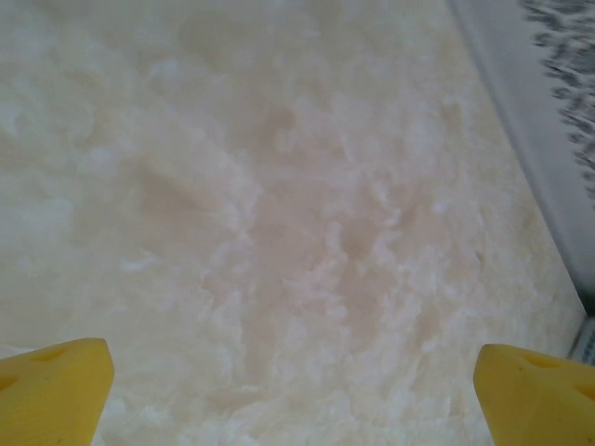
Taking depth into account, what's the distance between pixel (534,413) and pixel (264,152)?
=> 19.2 cm.
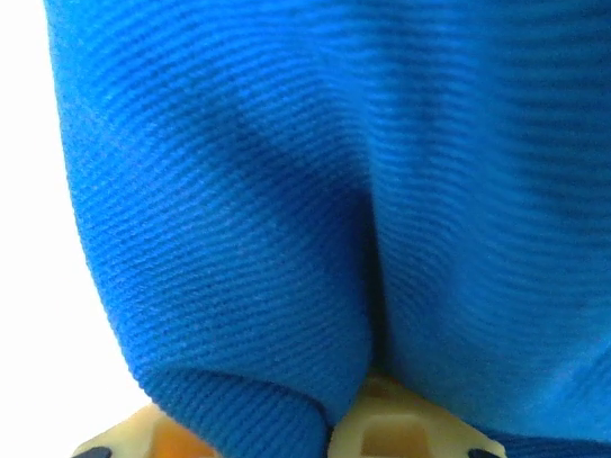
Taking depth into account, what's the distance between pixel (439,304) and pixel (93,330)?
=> 9.9 cm.
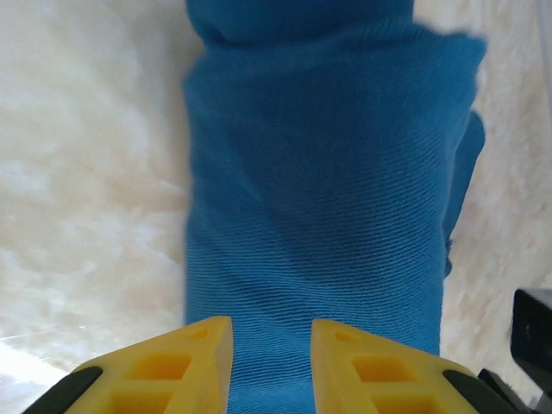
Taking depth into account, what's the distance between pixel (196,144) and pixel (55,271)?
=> 8.8 cm.
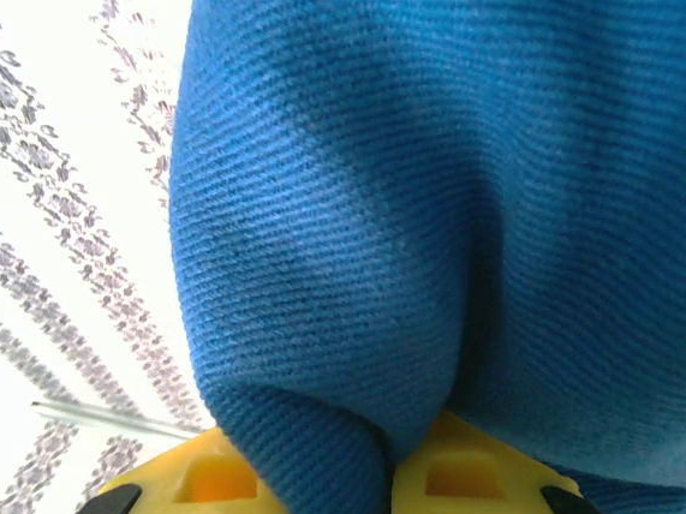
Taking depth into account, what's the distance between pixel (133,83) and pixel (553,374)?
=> 32.5 cm.
